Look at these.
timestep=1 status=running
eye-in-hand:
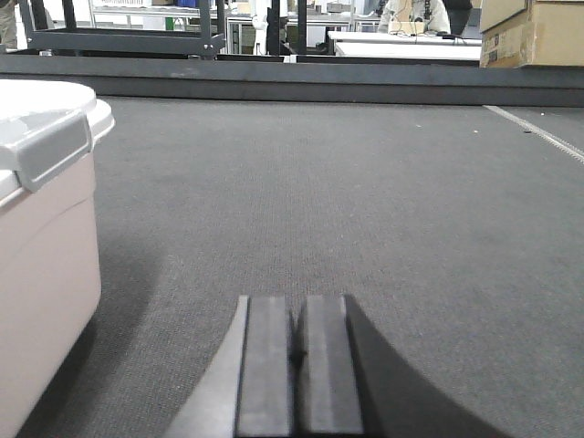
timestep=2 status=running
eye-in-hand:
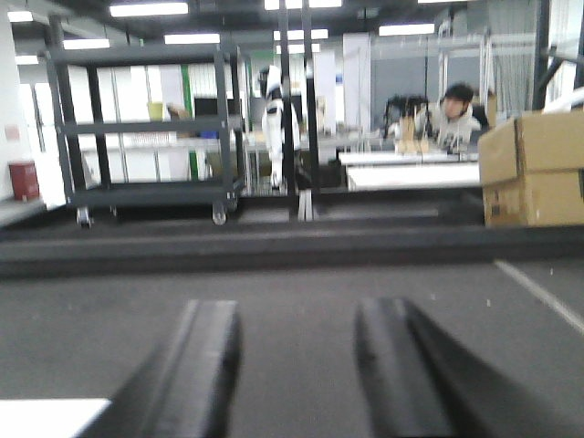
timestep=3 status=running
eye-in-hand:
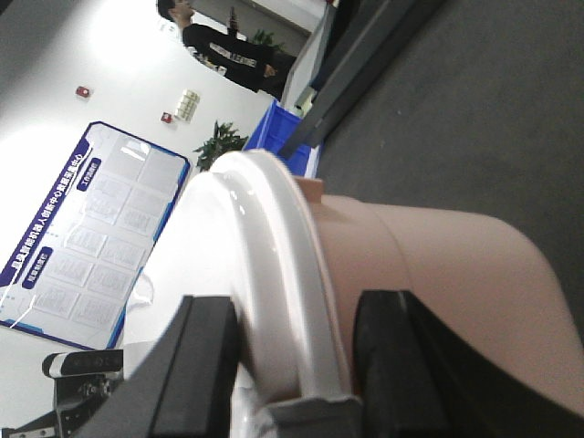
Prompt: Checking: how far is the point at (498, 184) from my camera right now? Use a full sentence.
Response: The camera's distance to the point at (498, 184) comes out to 18.1 in.

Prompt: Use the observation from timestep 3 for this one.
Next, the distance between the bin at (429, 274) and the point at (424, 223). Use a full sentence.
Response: A string stretched from the bin at (429, 274) to the point at (424, 223) would measure 1.1 in.

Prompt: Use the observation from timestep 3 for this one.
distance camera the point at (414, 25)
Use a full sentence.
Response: Relative to the camera, the point at (414, 25) sits at a depth of 33.2 in.

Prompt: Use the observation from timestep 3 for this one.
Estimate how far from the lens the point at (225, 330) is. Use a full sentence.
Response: The point at (225, 330) lies at roughly 3.9 in from the camera.

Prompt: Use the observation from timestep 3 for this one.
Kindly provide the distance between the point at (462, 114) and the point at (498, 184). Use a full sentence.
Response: The actual distance between the point at (462, 114) and the point at (498, 184) is close to 6.7 in.

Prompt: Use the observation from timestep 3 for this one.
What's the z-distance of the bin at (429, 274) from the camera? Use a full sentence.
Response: The distance from the camera to the bin at (429, 274) is 5.9 in.

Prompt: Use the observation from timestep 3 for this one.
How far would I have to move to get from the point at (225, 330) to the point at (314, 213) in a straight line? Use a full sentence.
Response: The direct distance between the point at (225, 330) and the point at (314, 213) works out to 2.1 in.

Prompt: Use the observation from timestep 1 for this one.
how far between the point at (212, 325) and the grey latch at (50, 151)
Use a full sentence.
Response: distance from the point at (212, 325) to the grey latch at (50, 151) is roughly 6.5 in

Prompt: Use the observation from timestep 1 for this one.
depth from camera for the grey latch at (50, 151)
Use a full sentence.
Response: Measured from the camera, the grey latch at (50, 151) is 8.6 in away.

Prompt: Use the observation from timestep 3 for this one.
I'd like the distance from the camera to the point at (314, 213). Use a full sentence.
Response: Seen from the camera, the point at (314, 213) lies at a depth of 5.5 in.

